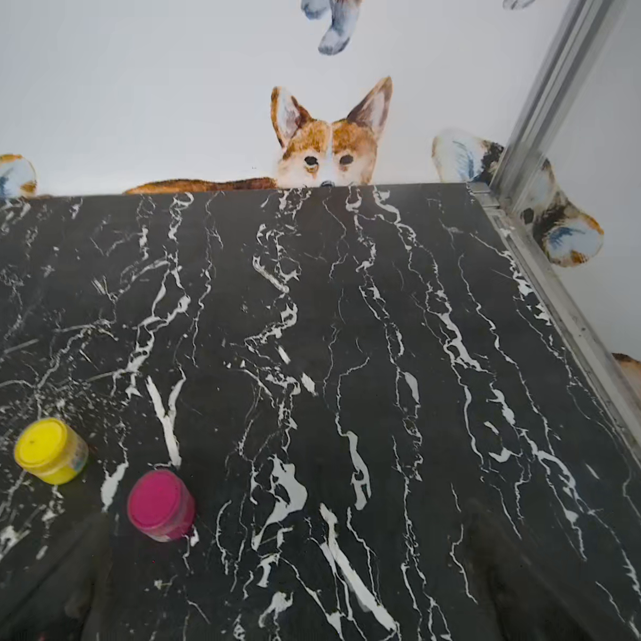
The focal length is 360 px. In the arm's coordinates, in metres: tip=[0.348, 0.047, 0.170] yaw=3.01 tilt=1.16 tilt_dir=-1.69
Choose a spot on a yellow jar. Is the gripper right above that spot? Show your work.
Yellow jar: at (51, 450)
Going straight down, the gripper lands at: (296, 596)
Error right in the picture ≈ -0.162 m
Error up in the picture ≈ 0.069 m
Picture right, in the arm's axes = (cos(yaw), sin(yaw)) = (cos(3.01), sin(3.01)) = (-0.991, 0.131)
Picture up, in the arm's axes = (-sin(yaw), cos(yaw)) = (-0.131, -0.991)
Move = error right * picture right + error up * picture up = -0.162 * (-0.991, 0.131) + 0.069 * (-0.131, -0.991) = (0.152, -0.090) m
Goal = tip + move = (0.348, 0.047) + (0.152, -0.090) = (0.500, -0.043) m
Distance to move = sqrt(0.152^2 + (-0.090)^2) = 0.177 m
Lined up (within 0.02 m)? 0.177 >= 0.02, so no
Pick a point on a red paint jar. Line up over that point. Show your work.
Red paint jar: at (161, 503)
Going straight down, the gripper lands at: (296, 596)
Error right in the picture ≈ -0.081 m
Error up in the picture ≈ 0.039 m
Picture right, in the arm's axes = (cos(yaw), sin(yaw)) = (cos(3.01), sin(3.01)) = (-0.991, 0.131)
Picture up, in the arm's axes = (-sin(yaw), cos(yaw)) = (-0.131, -0.991)
Move = error right * picture right + error up * picture up = -0.081 * (-0.991, 0.131) + 0.039 * (-0.131, -0.991) = (0.075, -0.049) m
Goal = tip + move = (0.348, 0.047) + (0.075, -0.049) = (0.423, -0.002) m
Distance to move = sqrt(0.075^2 + (-0.049)^2) = 0.090 m
Lined up before moving (within 0.02 m)? 0.090 >= 0.02, so no
